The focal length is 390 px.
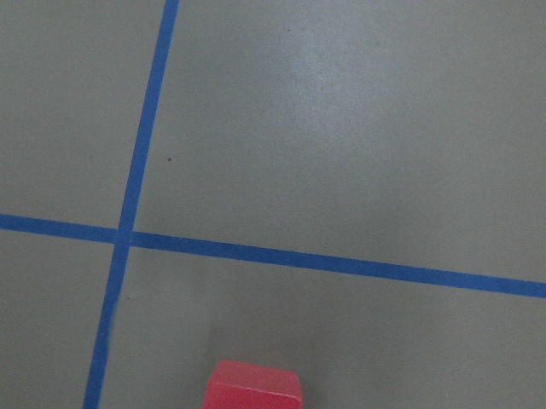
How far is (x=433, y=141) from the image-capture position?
0.909 feet

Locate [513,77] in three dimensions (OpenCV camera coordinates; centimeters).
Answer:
(17.5, -9.2, 28.6)

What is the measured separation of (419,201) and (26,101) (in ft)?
0.928

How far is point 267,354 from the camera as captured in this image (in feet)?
0.831

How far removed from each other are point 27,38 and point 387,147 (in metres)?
0.271

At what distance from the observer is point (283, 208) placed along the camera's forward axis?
0.879 ft

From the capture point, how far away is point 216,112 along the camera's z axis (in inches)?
10.93

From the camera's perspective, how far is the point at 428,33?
0.290 m

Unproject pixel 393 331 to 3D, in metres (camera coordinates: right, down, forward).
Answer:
(0.079, 0.084, 0.257)

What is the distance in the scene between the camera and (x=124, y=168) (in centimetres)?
27.0

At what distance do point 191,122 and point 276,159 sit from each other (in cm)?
6.6

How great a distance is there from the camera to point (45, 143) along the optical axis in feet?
0.892

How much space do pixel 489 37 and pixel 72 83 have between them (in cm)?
30.6

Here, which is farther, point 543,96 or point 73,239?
point 543,96

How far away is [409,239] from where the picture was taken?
0.266 m

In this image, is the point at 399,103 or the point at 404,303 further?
the point at 399,103

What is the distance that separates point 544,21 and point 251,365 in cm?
32.6

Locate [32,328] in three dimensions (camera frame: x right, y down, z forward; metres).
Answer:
(-0.155, 0.081, 0.253)

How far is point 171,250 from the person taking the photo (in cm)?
26.2

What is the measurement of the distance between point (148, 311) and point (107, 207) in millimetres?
75

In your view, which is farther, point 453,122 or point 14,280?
point 453,122
